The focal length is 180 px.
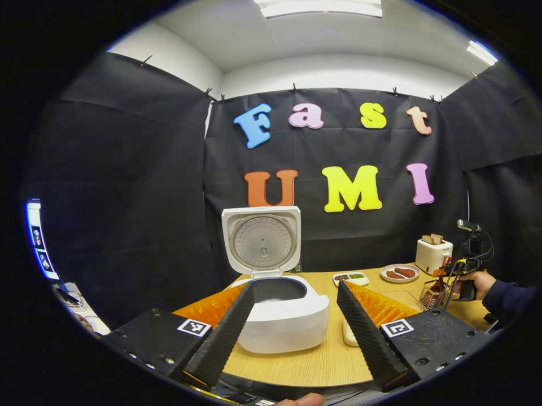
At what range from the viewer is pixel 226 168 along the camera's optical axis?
3.419 ft

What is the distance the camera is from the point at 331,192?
933 mm

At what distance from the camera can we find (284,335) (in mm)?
245

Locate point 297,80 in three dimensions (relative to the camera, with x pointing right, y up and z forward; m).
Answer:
(0.178, 1.310, 1.306)

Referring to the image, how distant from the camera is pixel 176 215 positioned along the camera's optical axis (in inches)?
32.64

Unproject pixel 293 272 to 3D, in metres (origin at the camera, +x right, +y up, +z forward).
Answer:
(0.093, -0.356, 0.751)

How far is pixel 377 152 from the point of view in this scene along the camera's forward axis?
871mm

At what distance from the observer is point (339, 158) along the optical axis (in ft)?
3.06

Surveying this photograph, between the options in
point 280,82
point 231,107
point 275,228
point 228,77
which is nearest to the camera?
point 275,228

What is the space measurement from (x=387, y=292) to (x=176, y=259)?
0.95 meters

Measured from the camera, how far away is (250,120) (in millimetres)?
1052

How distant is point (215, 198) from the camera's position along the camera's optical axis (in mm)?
1025

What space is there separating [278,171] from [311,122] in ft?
1.32

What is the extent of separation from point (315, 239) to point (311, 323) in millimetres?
687

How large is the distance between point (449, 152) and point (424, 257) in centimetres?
79.9

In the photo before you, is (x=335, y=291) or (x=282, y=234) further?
(x=335, y=291)

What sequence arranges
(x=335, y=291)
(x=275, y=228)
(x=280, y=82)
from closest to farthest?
(x=275, y=228)
(x=335, y=291)
(x=280, y=82)

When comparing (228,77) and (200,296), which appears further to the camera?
(228,77)

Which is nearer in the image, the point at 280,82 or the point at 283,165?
the point at 283,165

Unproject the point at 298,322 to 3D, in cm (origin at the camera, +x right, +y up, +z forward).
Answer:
(3.8, -24.1, 24.9)

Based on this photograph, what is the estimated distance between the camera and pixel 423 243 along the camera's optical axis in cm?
57.5

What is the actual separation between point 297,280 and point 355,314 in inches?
16.93

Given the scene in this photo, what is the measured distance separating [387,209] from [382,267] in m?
0.39
